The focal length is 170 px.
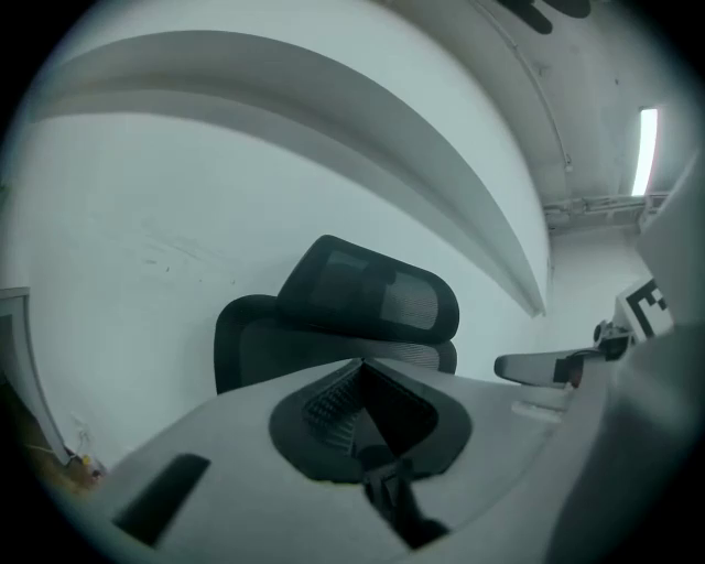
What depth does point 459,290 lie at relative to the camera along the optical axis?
2.068 ft

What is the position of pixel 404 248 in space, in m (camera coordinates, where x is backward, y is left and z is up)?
(-0.484, -0.151, 0.098)

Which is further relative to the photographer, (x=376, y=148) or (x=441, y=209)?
(x=441, y=209)

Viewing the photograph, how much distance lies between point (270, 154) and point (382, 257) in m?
0.362

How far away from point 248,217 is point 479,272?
3.108 feet

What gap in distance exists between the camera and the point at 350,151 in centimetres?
39.6

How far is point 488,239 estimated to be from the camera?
0.717 metres

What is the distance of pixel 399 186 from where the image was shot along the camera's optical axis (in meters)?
0.472

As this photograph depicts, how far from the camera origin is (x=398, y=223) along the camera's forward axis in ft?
1.547

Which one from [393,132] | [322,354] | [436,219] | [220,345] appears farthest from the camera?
[436,219]

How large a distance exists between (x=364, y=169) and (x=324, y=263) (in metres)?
0.325

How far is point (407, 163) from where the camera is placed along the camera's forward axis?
1.514 feet

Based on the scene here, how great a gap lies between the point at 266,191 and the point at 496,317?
1.307m

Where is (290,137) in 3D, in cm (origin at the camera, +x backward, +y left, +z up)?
(-32.4, 16.2, 36.1)

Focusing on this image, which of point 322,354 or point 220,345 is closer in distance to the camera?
point 220,345

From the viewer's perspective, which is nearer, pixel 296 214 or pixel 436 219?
pixel 296 214

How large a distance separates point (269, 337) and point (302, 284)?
0.113 metres

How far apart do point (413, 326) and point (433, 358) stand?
0.412ft

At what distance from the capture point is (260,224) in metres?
0.314

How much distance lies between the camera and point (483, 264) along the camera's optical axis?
2.410 feet

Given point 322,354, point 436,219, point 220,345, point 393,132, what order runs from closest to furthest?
point 220,345 < point 322,354 < point 393,132 < point 436,219

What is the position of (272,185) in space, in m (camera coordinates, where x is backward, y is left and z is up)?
(-0.319, 0.183, 0.213)

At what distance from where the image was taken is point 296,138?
1.087 feet
